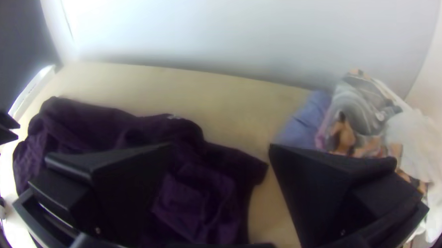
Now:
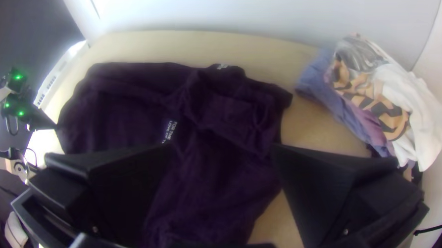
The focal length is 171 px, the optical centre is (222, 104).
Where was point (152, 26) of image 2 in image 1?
[120, 56]
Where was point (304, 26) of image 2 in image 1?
[286, 60]
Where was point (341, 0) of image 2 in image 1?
[331, 26]
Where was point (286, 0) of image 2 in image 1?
[266, 29]
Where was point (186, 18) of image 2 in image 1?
[153, 49]
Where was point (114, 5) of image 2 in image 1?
[86, 28]
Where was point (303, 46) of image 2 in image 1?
[285, 87]
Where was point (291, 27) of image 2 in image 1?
[271, 61]
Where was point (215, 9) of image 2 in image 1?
[184, 39]
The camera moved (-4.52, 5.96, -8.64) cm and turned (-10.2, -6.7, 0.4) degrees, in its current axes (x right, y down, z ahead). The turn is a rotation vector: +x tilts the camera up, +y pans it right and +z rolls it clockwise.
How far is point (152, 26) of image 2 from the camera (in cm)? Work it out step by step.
Match in image 1: (120, 56)
Lens distortion: too large to triangulate
Depth by eye ≈ 80.8 cm
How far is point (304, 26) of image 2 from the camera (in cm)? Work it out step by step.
Match in image 1: (286, 60)
Lens distortion: too large to triangulate
Depth by eye ≈ 51.8 cm
